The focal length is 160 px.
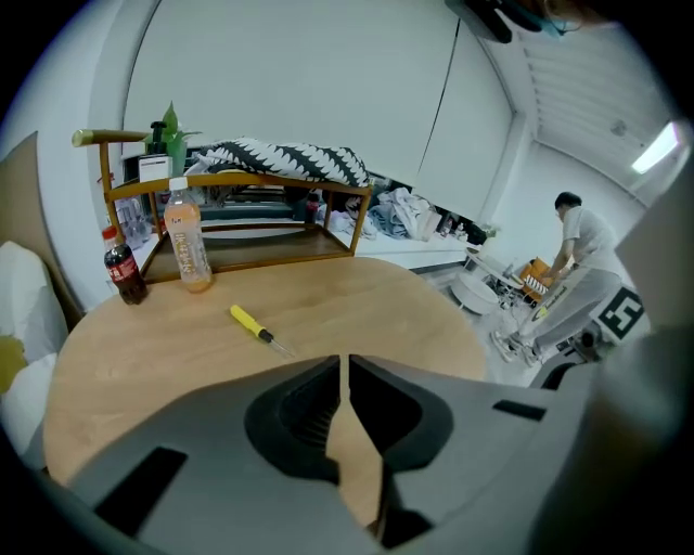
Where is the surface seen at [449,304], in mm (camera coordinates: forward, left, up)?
(463, -323, -82)

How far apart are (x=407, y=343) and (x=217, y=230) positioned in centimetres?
72.3

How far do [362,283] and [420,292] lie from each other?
0.615 ft

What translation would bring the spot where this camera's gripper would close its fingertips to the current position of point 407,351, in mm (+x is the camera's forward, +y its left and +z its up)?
(182, -110, -90)

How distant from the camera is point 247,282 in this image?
0.344 m

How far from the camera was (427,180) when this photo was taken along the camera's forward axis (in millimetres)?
1153

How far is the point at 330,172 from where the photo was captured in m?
0.321

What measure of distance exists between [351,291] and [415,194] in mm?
1180

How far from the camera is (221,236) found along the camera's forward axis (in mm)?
538

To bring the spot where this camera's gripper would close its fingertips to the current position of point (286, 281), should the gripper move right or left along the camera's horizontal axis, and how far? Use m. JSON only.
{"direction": "left", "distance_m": 0.150}

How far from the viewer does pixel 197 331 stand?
0.217 m

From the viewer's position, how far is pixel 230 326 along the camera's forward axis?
24.6 cm

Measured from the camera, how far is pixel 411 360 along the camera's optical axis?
0.908 ft

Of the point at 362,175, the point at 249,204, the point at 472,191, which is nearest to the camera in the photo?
the point at 362,175

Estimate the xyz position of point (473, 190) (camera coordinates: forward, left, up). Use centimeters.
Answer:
(156.0, -153.9, 106.6)

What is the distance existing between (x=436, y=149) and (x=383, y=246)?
93.1 centimetres

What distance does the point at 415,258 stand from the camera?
137.7 cm

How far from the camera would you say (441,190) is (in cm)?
129.9

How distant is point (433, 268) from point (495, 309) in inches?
33.56

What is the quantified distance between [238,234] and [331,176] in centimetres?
46.9

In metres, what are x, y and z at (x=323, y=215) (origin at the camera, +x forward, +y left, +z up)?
(0.930, 0.133, 0.371)

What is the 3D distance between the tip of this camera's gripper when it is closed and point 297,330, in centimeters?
19.9

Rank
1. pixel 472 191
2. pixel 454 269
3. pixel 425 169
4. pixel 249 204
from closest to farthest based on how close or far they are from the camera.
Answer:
pixel 249 204 → pixel 425 169 → pixel 472 191 → pixel 454 269

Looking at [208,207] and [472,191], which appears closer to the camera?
[208,207]

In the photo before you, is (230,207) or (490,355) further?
(490,355)

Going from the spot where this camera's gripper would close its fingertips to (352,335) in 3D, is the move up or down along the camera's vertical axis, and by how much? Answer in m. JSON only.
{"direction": "down", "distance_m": 0.055}

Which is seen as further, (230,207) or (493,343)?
(493,343)
